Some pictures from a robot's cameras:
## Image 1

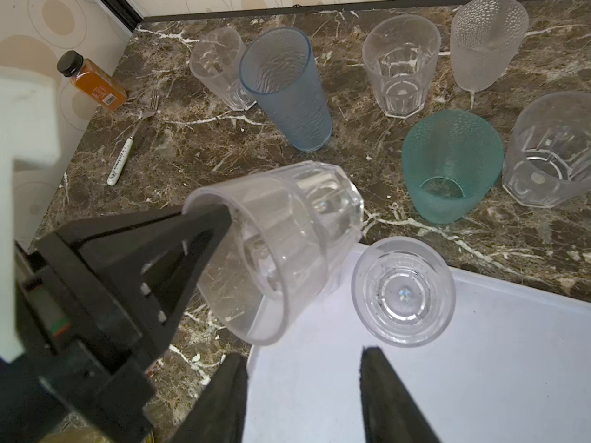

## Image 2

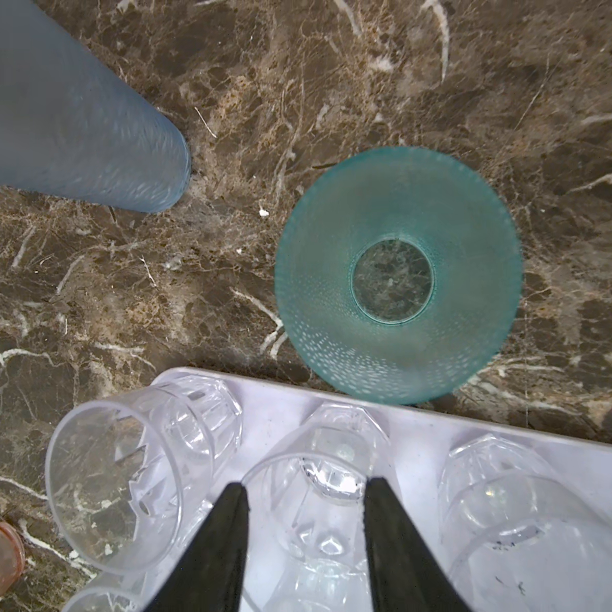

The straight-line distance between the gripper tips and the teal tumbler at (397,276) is 6 inches.
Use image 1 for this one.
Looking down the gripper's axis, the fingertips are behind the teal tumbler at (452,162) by 10 inches.
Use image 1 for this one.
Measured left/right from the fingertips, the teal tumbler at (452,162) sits 7 inches right.
